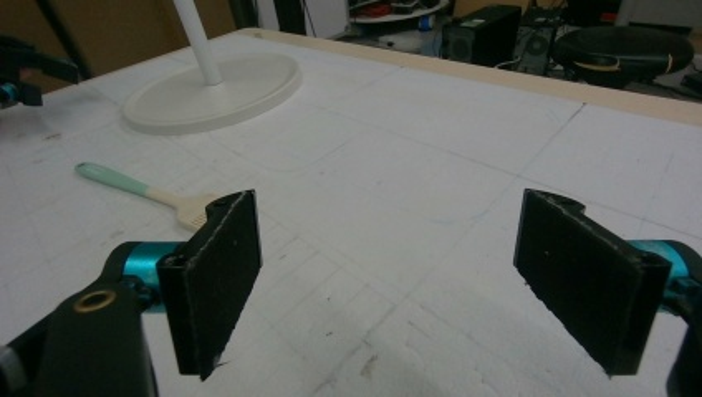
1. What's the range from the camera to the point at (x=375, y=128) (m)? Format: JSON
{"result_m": 0.322}
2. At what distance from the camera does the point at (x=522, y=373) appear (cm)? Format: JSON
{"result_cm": 14.8}
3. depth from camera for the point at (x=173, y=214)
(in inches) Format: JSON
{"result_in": 10.2}
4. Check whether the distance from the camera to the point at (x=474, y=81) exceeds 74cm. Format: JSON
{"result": false}
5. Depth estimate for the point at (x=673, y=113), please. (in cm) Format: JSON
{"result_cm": 28.8}
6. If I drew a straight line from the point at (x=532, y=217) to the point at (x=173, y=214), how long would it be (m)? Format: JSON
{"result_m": 0.240}
